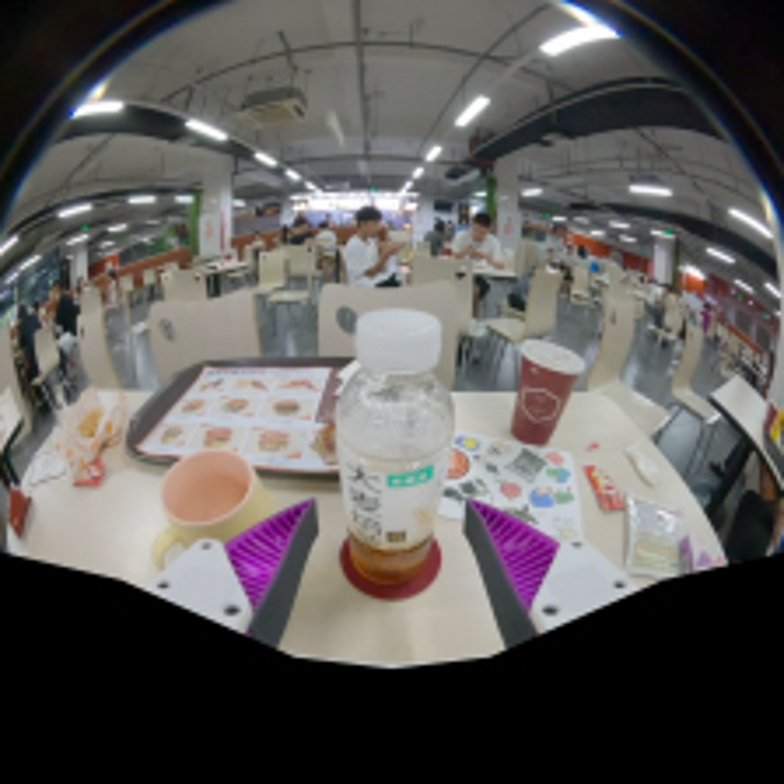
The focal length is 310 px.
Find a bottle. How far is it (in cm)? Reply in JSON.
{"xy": [397, 421], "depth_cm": 14.1}
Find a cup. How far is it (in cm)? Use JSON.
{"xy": [547, 372], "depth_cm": 32.7}
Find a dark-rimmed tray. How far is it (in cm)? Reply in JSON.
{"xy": [148, 418], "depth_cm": 36.8}
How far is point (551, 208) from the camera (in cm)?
613.6
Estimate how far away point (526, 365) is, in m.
0.349
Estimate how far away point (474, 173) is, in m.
5.890
